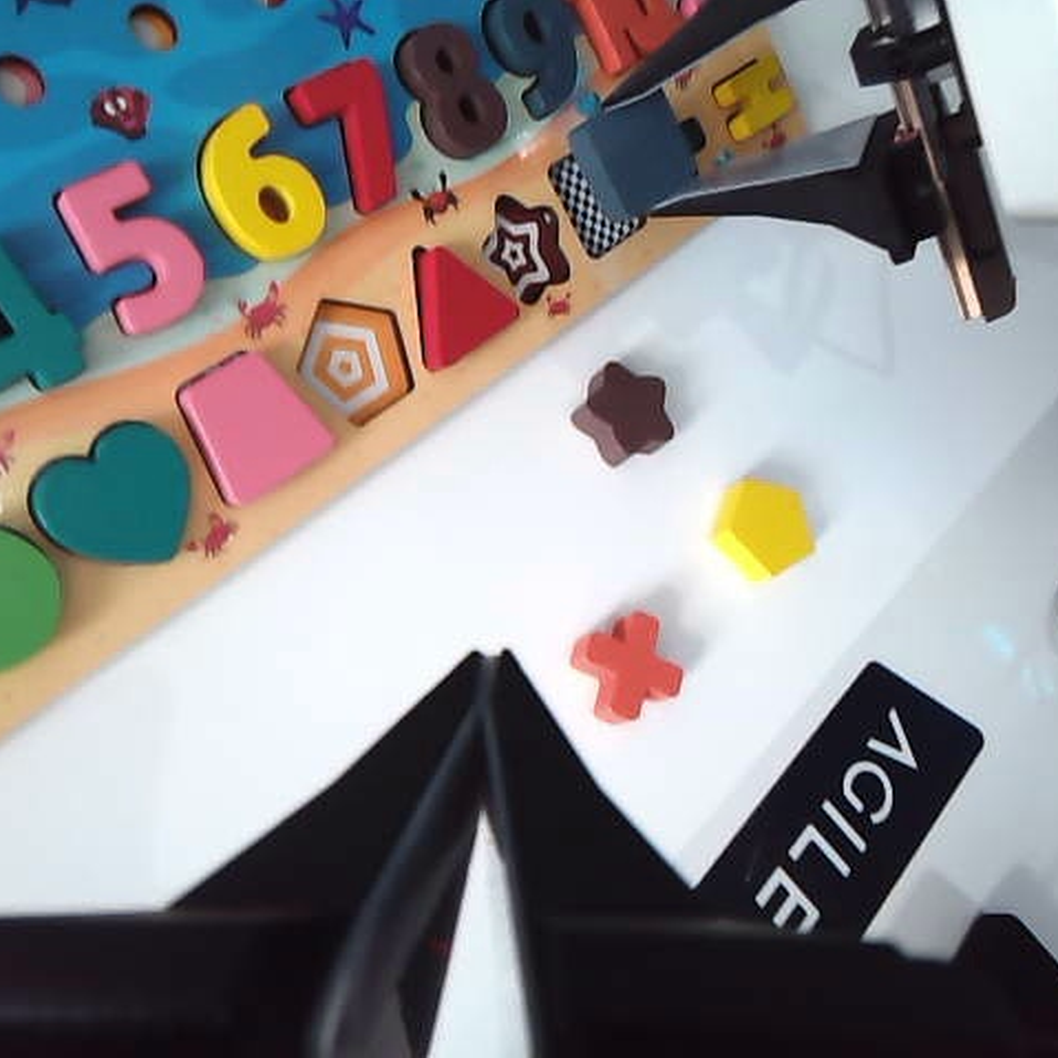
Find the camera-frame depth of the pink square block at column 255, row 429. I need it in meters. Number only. 0.286
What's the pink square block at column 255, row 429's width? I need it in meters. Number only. 0.033
